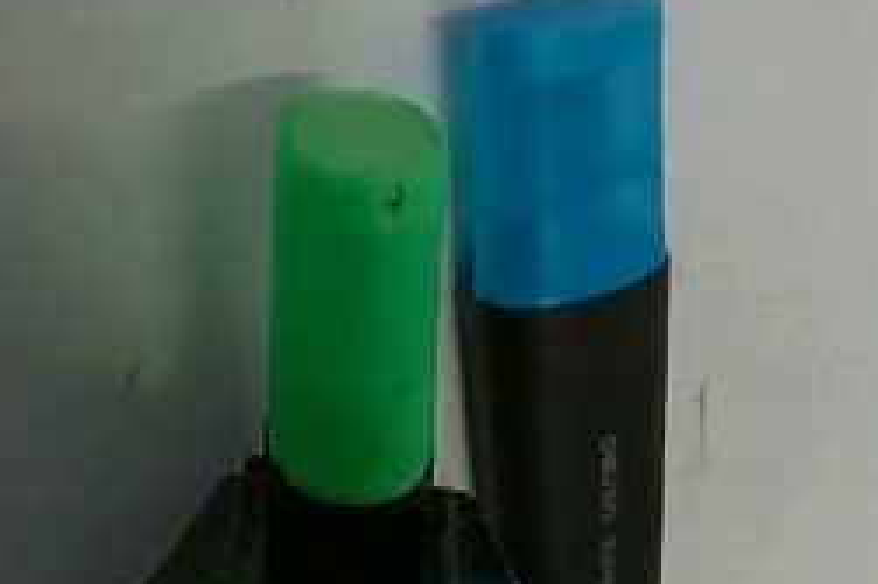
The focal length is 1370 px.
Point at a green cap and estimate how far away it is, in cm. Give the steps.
Pixel: (362, 190)
Opposite edges: (353, 502), (363, 93)
Apparent size = √((363 − 353)² + (502 − 93)²) = 409 px
Real size ≈ 3.8 cm
Distance = focal length × real size ÷ apparent size = 1370 × 3.8 ÷ 409 = 12.7 cm
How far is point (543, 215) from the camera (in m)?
0.16
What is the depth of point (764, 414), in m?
0.21
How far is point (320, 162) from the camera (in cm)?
11.9
